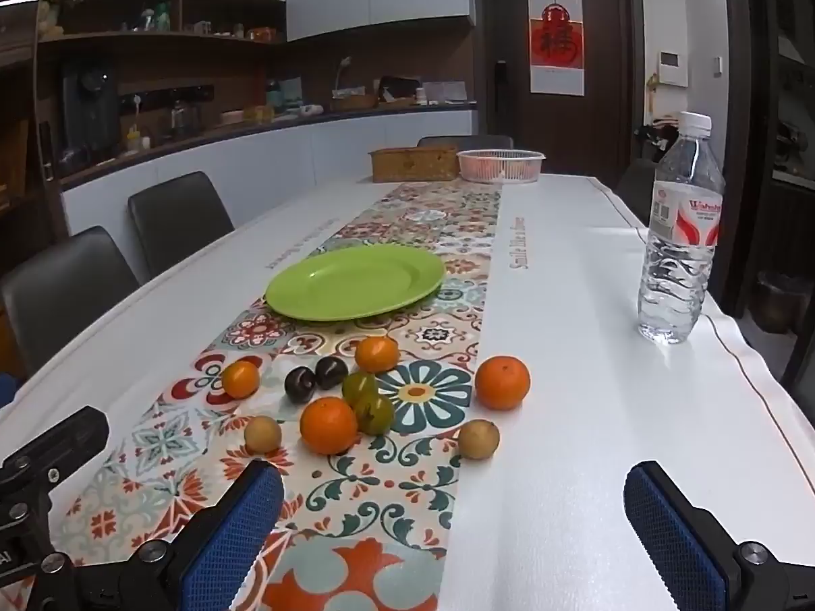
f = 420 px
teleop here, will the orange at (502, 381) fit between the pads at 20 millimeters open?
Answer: no
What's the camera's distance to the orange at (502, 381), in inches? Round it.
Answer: The depth is 11 inches.
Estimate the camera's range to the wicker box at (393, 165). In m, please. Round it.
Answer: Around 1.16 meters.
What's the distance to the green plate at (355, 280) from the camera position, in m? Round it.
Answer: It's roughly 0.51 meters from the lens.
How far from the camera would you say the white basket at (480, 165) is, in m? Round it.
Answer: About 1.10 meters.
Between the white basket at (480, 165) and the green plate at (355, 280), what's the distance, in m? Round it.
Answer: Somewhere around 0.75 meters.
